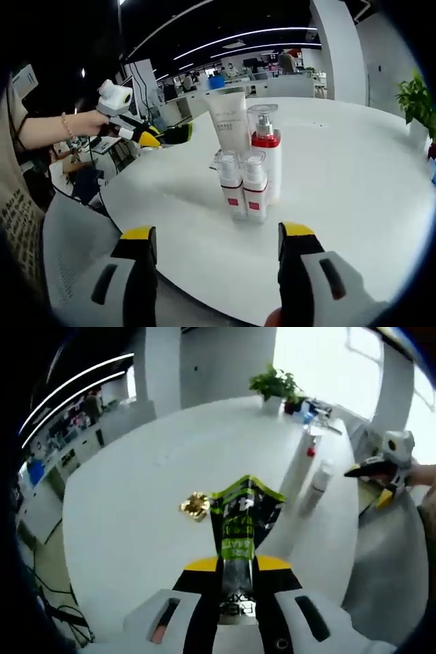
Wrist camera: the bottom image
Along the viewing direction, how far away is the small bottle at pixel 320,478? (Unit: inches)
8.4 in or so.
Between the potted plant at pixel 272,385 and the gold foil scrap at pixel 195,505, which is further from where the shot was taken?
Looks like the potted plant.
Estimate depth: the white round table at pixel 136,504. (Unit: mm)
I'd say 302 mm.
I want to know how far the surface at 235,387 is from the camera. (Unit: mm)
Roughly 2026 mm from the viewpoint.
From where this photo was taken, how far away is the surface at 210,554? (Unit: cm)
The camera is 23.2 cm from the surface at 210,554.
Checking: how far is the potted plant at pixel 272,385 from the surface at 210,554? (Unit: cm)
roughly 99.7 cm
